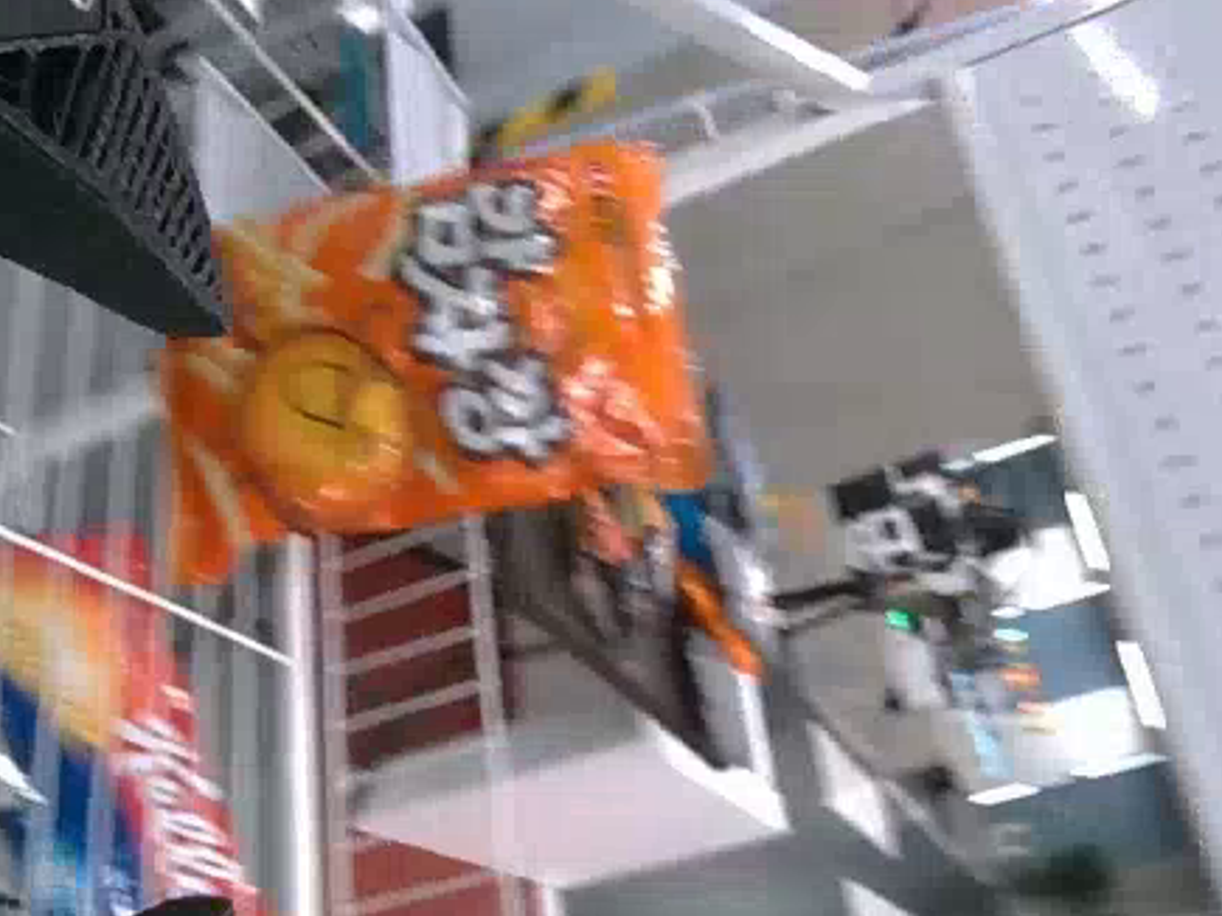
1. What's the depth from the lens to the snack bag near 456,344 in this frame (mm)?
about 442 mm
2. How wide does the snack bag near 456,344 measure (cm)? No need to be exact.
about 14 cm
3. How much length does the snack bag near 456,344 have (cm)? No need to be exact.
about 21 cm
